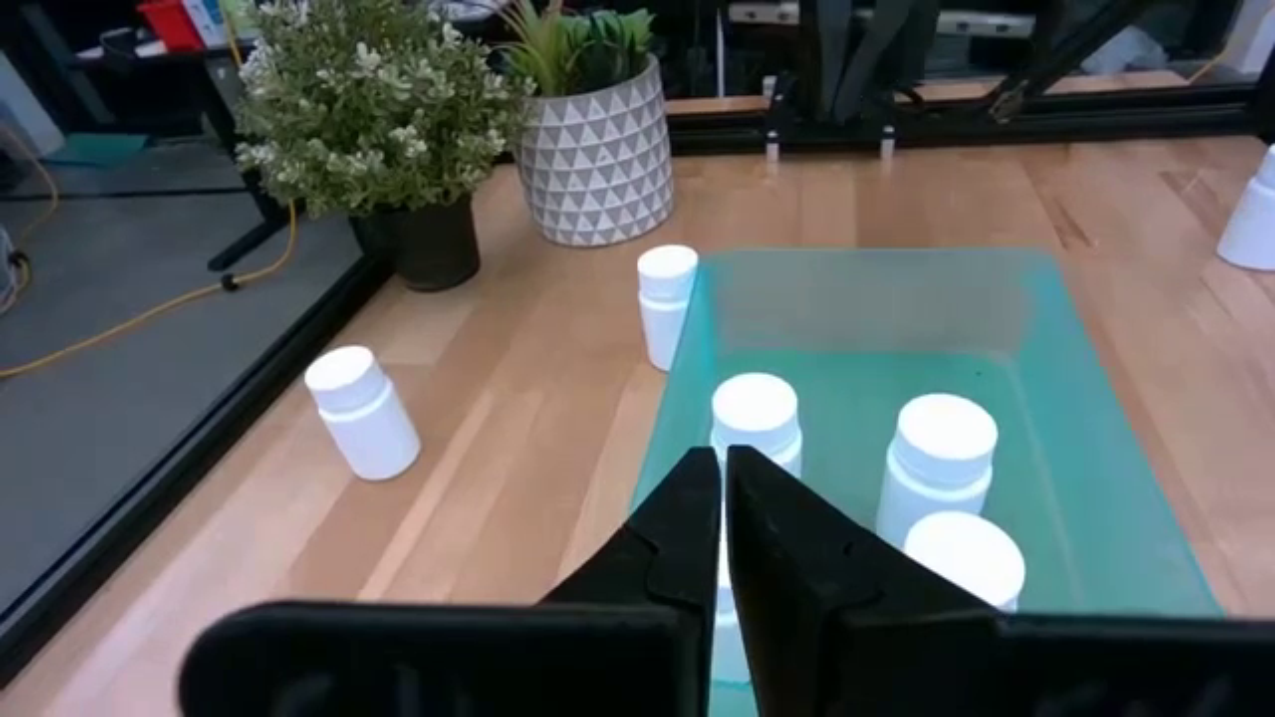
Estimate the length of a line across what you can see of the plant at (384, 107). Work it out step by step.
True size ≈ 17.9 cm
Endpoints: (244, 101), (522, 114)
Apparent size = √((522 − 244)² + (114 − 101)²) = 278 px
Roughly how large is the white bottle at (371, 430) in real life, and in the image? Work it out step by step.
True size ≈ 7.8 cm
Endpoints: (332, 351), (394, 475)
Apparent size = √((394 − 332)² + (475 − 351)²) = 139 px
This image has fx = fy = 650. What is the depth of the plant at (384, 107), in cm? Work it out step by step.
Distance = focal length × true size ÷ apparent size = 650 × 17.9 ÷ 278 = 41.9 cm
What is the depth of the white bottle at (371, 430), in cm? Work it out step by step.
Distance = focal length × true size ÷ apparent size = 650 × 7.8 ÷ 139 = 36.5 cm
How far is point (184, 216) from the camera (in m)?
3.315
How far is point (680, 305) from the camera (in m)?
0.383
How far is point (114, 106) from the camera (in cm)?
381.3
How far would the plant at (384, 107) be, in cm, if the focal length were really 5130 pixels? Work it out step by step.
Distance = focal length × true size ÷ apparent size = 5130 × 17.9 ÷ 278 = 330.3 cm
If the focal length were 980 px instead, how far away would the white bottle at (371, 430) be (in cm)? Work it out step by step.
Distance = focal length × true size ÷ apparent size = 980 × 7.8 ÷ 139 = 55.0 cm
